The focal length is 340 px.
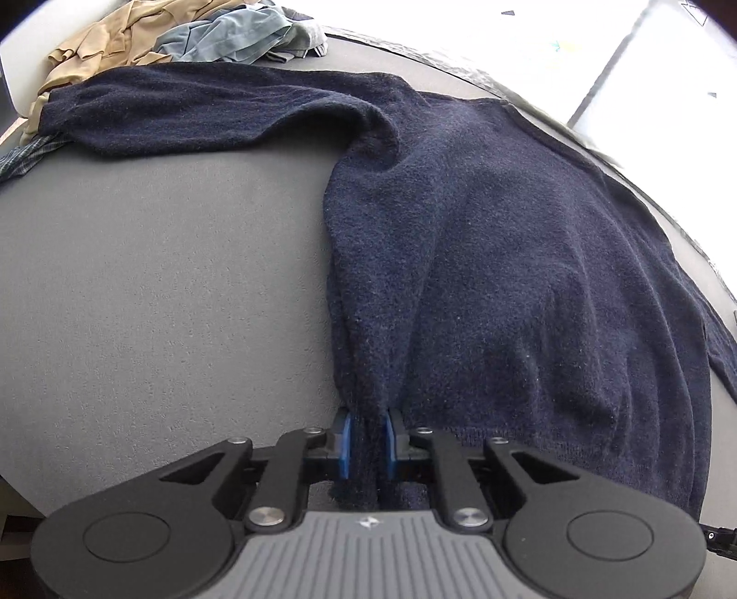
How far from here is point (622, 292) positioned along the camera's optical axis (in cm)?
26.0

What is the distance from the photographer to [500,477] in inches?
3.01

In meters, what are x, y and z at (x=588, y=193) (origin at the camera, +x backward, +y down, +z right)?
(-0.348, -0.182, 0.283)

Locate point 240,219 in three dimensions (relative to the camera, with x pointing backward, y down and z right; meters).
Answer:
(-0.233, -0.086, -0.094)

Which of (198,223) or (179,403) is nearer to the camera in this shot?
(179,403)

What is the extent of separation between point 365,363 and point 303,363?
0.056 metres

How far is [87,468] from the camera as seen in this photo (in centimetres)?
13.3

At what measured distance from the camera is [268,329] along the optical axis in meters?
0.196

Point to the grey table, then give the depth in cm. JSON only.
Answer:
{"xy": [161, 286], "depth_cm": 19.6}

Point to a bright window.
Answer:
(625,57)

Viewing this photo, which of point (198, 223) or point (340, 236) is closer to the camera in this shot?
point (340, 236)

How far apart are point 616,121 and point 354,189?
62.1 centimetres

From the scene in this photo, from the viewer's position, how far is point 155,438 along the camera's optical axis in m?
0.152

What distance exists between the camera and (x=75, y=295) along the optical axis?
0.179m

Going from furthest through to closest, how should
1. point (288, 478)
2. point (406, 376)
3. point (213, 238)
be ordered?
point (213, 238) > point (406, 376) > point (288, 478)

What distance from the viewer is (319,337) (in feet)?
0.653

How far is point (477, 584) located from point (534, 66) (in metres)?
0.708

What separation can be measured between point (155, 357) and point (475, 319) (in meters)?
0.181

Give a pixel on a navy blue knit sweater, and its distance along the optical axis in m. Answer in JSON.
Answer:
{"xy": [484, 240], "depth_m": 0.215}

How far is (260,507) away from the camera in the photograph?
6.2cm
